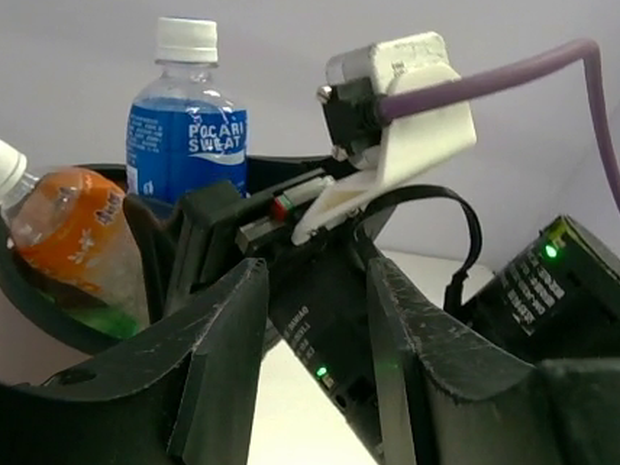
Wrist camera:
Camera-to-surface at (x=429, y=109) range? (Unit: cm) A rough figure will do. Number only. 18
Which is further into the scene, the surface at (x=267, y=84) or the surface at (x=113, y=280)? surface at (x=267, y=84)
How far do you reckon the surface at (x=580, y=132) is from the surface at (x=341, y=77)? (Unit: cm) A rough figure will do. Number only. 99
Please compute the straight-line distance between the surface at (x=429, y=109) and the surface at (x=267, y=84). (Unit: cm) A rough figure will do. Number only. 63
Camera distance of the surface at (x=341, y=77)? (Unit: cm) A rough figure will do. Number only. 18
